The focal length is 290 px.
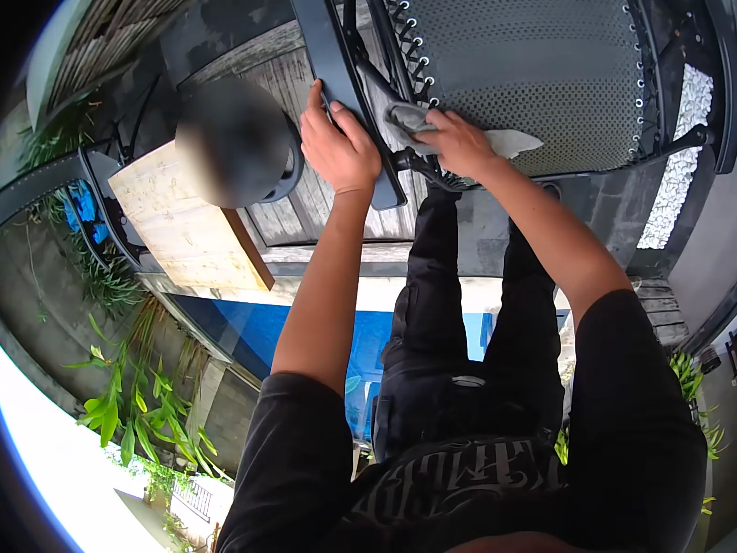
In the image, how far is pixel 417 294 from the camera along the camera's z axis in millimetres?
648

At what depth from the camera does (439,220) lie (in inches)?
29.67

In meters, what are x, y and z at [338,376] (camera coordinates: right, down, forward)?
(-0.034, 0.107, 0.293)

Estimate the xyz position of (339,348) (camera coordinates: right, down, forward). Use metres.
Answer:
(-0.032, 0.076, 0.296)

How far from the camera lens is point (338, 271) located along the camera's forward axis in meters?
0.31

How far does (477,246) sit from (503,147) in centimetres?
71.3

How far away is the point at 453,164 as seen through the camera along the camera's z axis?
1.308 ft

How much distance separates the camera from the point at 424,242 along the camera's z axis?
0.72 metres

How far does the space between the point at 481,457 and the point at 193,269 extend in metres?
0.97

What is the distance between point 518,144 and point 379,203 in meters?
0.29

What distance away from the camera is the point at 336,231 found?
0.32m

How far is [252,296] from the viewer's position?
6.316ft

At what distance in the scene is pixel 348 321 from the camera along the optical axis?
0.32m

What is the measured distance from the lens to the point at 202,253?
29.82 inches

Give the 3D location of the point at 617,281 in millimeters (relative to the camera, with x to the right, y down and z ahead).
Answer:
(247, 8, 203)
